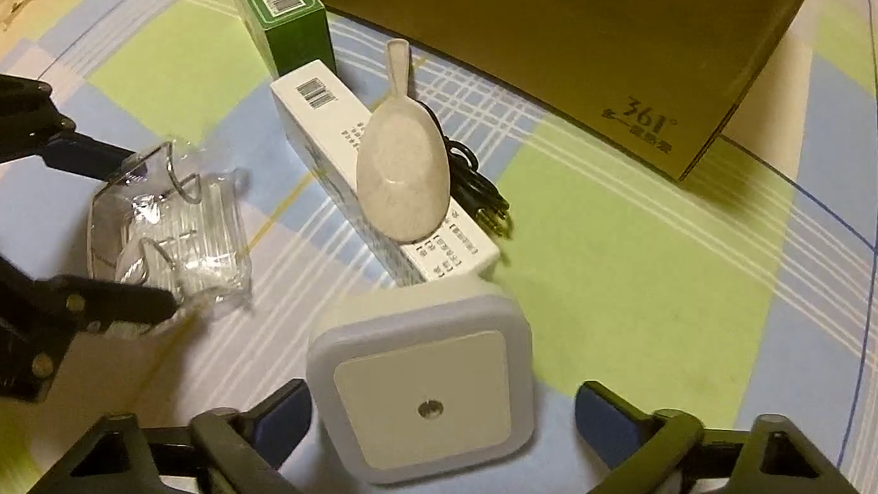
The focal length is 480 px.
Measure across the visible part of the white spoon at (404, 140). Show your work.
True span ≈ 3.0 cm
Edge pixels: (361, 140), (442, 140)
Apparent span = 442 - 361 = 81 px
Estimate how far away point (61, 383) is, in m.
0.176
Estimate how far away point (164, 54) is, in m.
0.263
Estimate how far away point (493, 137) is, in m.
0.228
